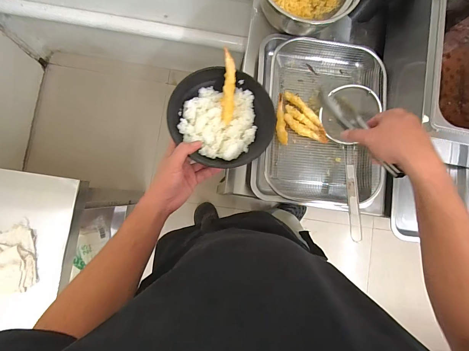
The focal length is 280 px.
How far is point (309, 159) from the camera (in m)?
0.604
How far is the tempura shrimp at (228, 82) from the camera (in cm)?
48.3
